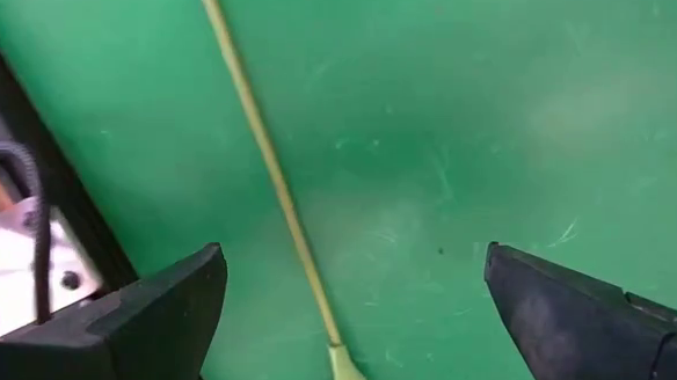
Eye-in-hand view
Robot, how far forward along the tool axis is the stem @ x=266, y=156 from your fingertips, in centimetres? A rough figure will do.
Approximately 6cm.
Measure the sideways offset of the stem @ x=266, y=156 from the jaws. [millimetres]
Left: 36mm.
